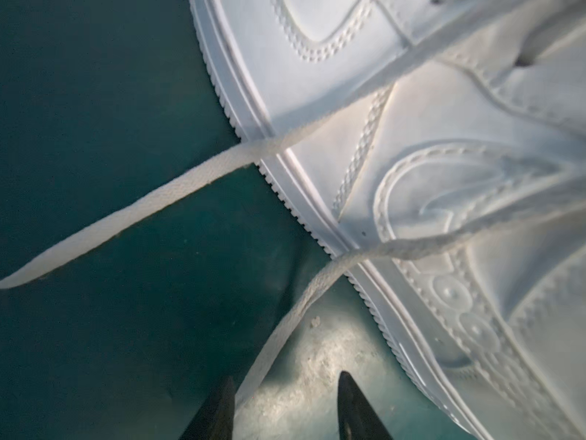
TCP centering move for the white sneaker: 5.3 cm to the right, 8.7 cm up
